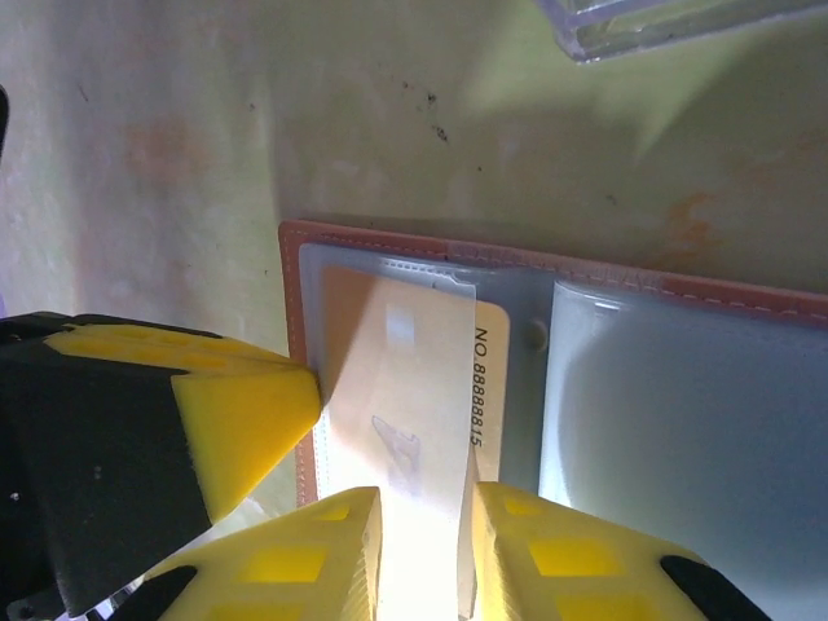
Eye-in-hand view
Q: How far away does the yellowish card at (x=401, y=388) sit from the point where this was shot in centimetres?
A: 11.4 centimeters.
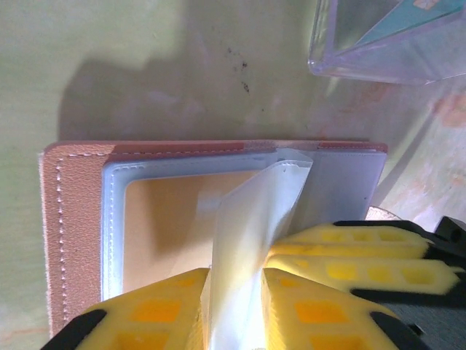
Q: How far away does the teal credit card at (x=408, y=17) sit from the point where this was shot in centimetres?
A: 10.0 centimeters.
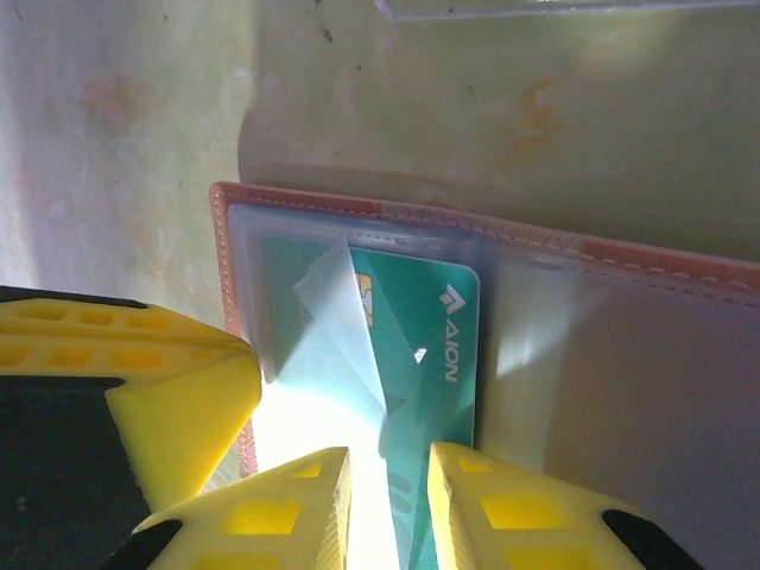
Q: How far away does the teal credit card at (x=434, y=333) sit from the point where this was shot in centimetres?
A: 8.9 centimeters.
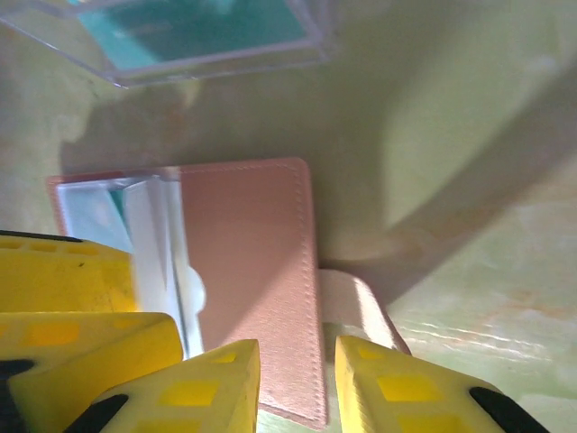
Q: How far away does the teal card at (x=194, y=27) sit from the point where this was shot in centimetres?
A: 12.7 centimeters.
